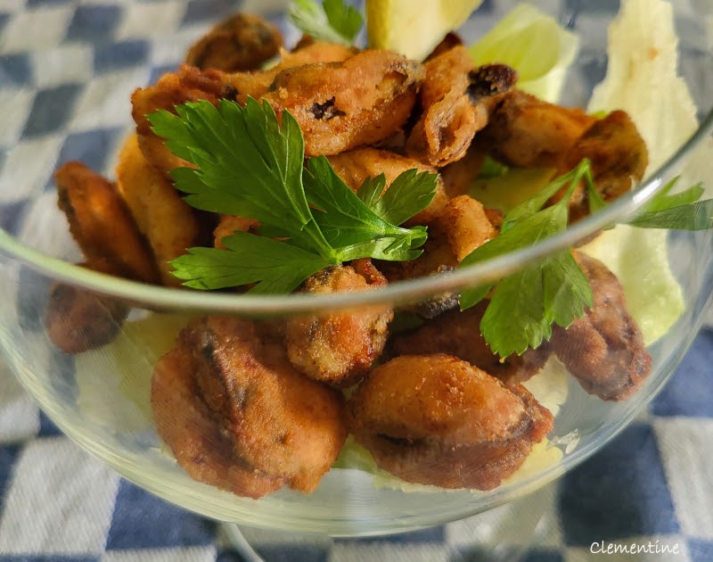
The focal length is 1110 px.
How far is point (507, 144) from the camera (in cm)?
22.4
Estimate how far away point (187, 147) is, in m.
0.18
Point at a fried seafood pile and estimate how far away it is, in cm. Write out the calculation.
Pixel: (354, 353)
Edges: (55, 286), (617, 282)
Size in the image = sqrt((617 - 55)^2 + (286 - 282)^2) = 562 px
Physical size ≈ 9.0 cm
Distance = focal length * physical size / size in the image = 1110 * 9.0 / 562 = 17.8 cm
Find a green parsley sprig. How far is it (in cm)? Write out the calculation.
Pixel: (282, 201)
Edges: (148, 118), (418, 252)
Size in the image = sqrt((418 - 148)^2 + (252 - 118)^2) = 301 px
Physical size ≈ 4.9 cm
Distance = focal length * physical size / size in the image = 1110 * 4.9 / 301 = 18.1 cm
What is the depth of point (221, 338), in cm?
16.4
